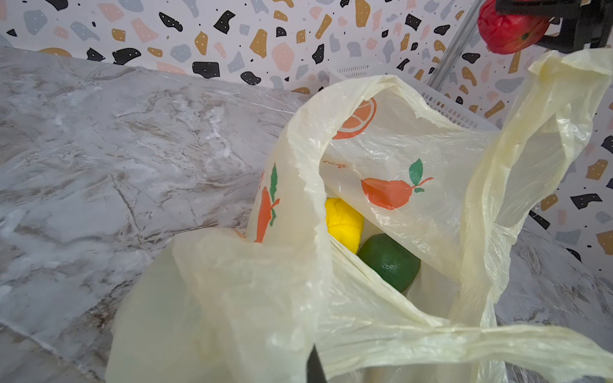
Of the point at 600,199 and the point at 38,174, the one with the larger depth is the point at 600,199.
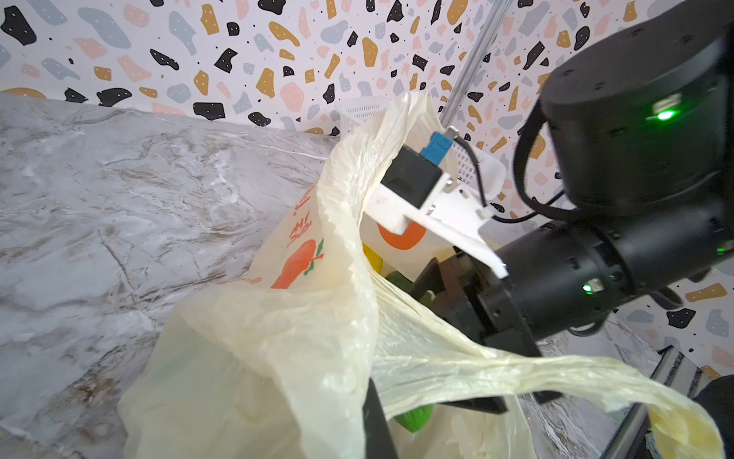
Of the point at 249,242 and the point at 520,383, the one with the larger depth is the point at 249,242.
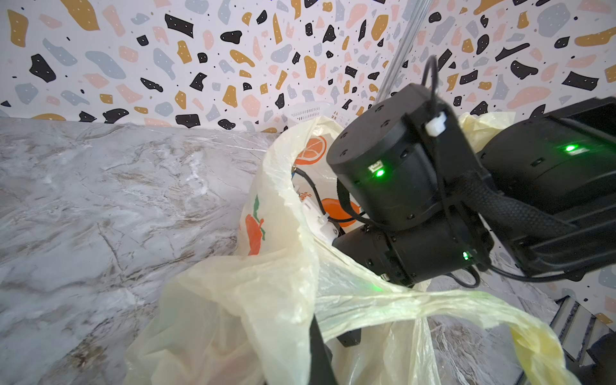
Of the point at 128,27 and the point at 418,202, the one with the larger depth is the point at 128,27.
